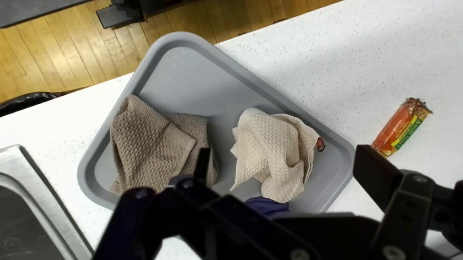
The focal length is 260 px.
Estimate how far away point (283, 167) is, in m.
0.36
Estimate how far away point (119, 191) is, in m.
0.42
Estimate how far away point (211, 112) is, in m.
0.42
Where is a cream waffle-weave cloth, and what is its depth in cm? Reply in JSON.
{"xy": [271, 151], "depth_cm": 36.3}
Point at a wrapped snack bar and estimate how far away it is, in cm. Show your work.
Location: (402, 126)
Edge pixels: (391, 118), (410, 135)
Size in pixels = √((410 − 391)² + (135 − 118)²) = 25 px
Physical size ≈ 4.5 cm
Distance = focal length × physical size / size in pixels = 260 × 4.5 / 25 = 46.8 cm
